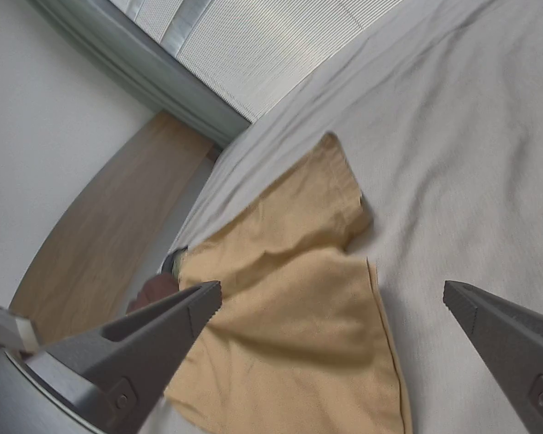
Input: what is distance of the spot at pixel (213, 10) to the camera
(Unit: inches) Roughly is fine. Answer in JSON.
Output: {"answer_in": 36}
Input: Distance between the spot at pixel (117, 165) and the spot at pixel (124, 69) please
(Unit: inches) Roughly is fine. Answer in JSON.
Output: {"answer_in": 23}
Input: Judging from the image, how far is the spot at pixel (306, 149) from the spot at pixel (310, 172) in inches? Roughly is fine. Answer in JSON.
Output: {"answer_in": 4}
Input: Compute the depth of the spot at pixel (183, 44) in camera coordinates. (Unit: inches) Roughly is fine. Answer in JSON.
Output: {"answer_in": 43}
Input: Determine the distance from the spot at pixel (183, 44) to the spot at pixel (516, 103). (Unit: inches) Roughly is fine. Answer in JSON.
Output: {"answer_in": 58}
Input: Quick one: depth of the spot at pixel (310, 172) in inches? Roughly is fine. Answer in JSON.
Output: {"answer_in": 15}
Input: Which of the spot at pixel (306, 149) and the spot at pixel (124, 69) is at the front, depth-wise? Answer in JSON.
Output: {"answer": "spot at pixel (306, 149)"}
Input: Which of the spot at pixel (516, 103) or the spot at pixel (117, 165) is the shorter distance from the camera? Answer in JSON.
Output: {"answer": "spot at pixel (516, 103)"}
